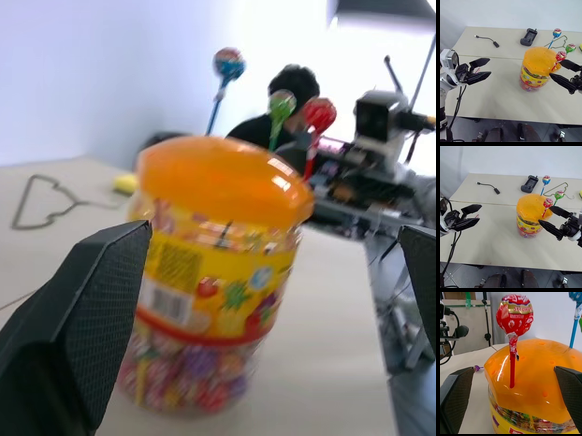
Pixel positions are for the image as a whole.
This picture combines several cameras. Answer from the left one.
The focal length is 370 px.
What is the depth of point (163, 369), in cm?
27.9
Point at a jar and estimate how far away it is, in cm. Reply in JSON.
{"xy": [214, 296], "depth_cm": 25.3}
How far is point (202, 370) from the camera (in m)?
0.28
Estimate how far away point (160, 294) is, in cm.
25.6
